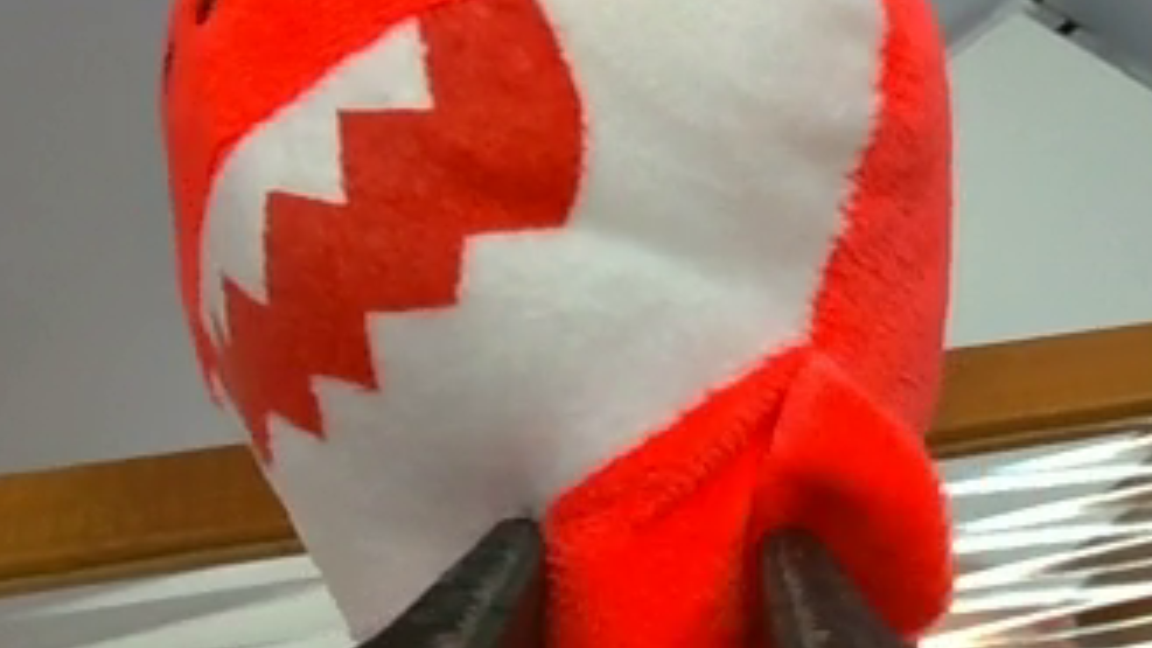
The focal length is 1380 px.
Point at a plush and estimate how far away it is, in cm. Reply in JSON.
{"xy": [554, 103], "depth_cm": 12.9}
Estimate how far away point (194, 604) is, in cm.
21.8
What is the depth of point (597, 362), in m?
0.131
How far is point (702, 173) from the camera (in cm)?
13.2
